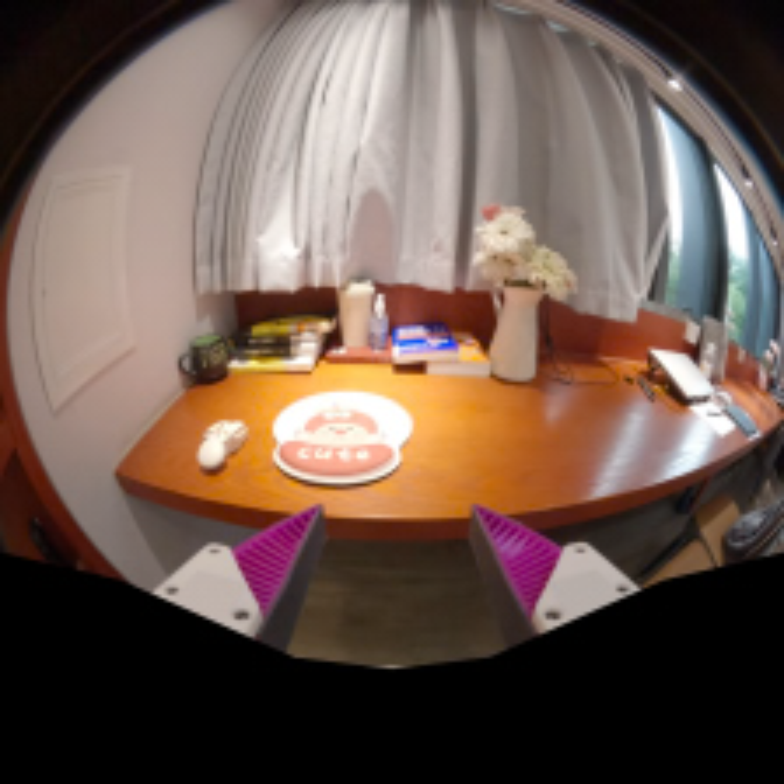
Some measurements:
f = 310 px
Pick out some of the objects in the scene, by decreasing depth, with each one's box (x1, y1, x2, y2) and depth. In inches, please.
- blue book: [392, 322, 458, 364], 28.6 in
- clear pump bottle: [368, 294, 388, 350], 27.9 in
- beige cup: [340, 280, 374, 346], 27.2 in
- white flower vase: [490, 287, 542, 382], 25.3 in
- dark green mug: [178, 332, 231, 382], 23.0 in
- white flower: [472, 206, 578, 301], 19.6 in
- white cartoon placemat: [273, 392, 413, 486], 18.4 in
- white computer mouse: [196, 438, 228, 472], 14.8 in

